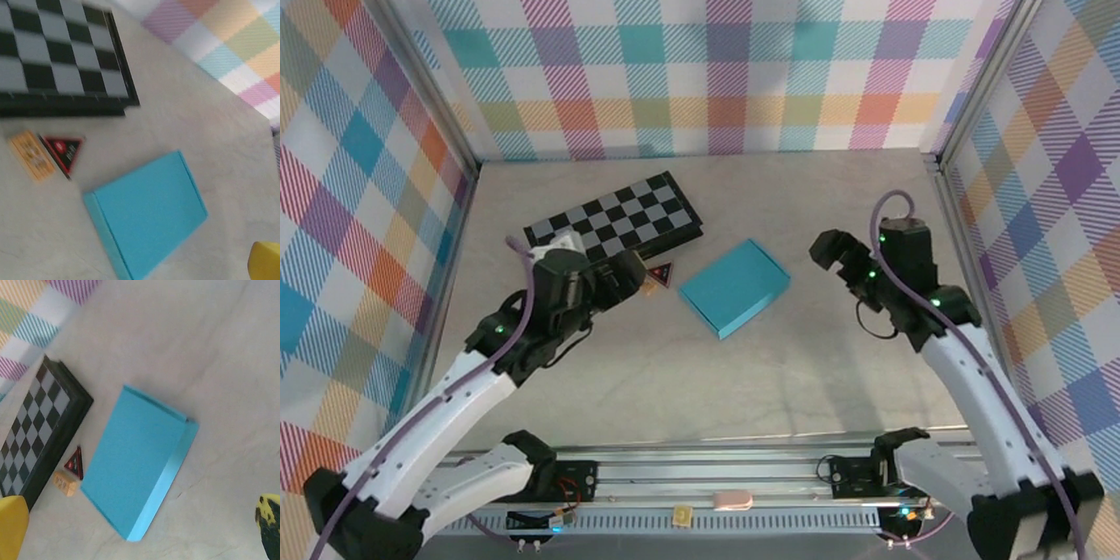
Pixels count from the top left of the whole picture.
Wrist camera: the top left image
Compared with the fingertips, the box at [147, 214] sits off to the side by 1.7 inches right.
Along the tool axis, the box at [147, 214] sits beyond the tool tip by 9.0 inches.
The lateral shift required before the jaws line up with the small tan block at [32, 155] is 4.0 inches left.
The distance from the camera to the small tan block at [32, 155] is 12.2 inches.
